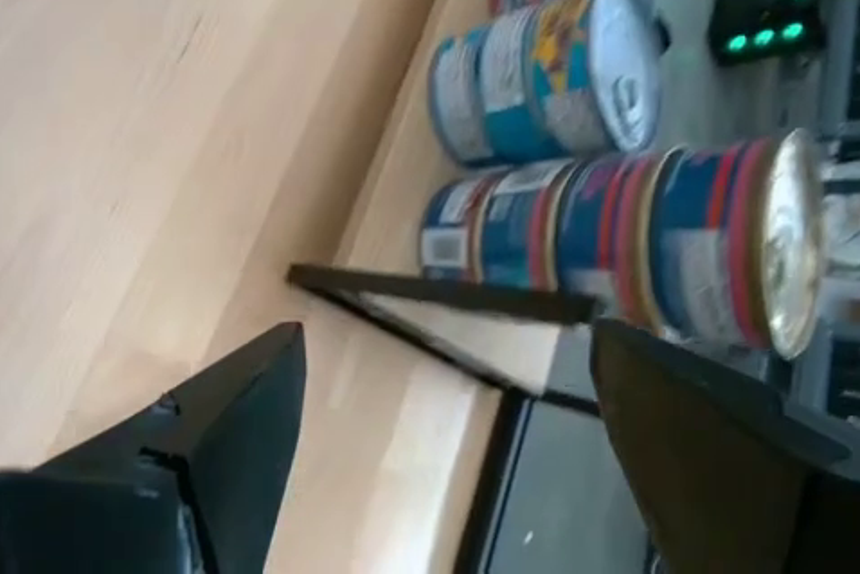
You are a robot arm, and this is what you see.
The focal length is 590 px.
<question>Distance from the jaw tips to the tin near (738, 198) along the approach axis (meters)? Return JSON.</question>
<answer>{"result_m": 0.103}</answer>
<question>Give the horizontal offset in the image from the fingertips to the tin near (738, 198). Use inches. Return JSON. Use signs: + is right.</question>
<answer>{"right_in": 4.4}</answer>
